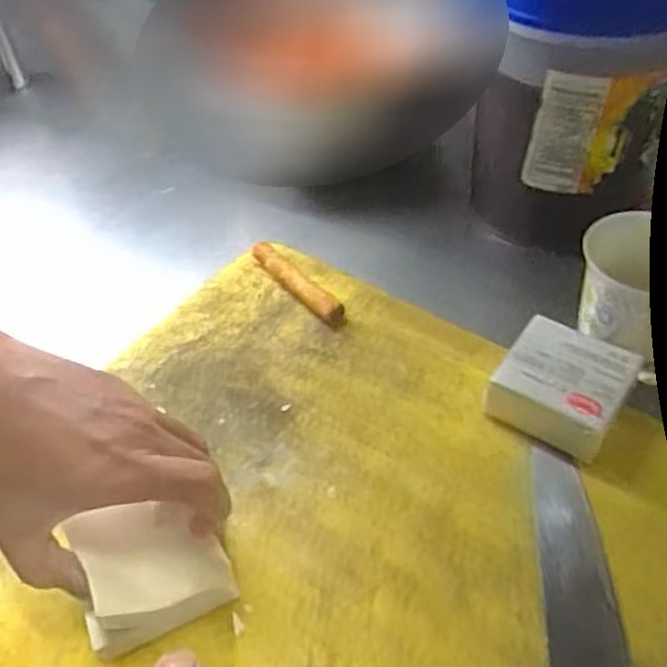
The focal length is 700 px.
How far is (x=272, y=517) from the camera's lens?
433 mm

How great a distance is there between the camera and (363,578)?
1.323 feet

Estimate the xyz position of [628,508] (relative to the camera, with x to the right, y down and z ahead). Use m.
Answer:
(0.180, 0.107, 0.426)

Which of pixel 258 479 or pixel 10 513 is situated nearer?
pixel 10 513

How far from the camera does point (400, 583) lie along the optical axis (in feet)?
1.308

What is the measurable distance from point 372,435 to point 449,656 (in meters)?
0.147

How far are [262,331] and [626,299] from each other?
262mm

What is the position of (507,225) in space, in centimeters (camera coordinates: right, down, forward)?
(15.2, -9.4, 60.7)

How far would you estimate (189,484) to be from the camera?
34.7 cm

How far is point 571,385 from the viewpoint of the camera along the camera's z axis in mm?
453

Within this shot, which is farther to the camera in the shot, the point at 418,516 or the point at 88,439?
the point at 418,516

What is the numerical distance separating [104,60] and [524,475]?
1136 millimetres

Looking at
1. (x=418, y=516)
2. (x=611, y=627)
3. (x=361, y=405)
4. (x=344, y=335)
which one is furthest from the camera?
(x=344, y=335)

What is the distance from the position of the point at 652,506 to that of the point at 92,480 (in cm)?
32.5

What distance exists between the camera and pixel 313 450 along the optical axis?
464 mm

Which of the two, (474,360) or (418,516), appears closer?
(418,516)

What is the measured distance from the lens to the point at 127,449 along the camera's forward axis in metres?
0.345

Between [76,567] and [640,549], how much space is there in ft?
1.037

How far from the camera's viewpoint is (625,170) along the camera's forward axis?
0.549 m

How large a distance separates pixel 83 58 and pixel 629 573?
1.236 metres

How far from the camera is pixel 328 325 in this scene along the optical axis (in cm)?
53.8

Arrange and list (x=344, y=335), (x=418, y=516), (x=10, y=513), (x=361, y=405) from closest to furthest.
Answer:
1. (x=10, y=513)
2. (x=418, y=516)
3. (x=361, y=405)
4. (x=344, y=335)

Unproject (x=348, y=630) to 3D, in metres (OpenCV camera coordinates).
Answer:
(0.008, 0.164, 0.384)
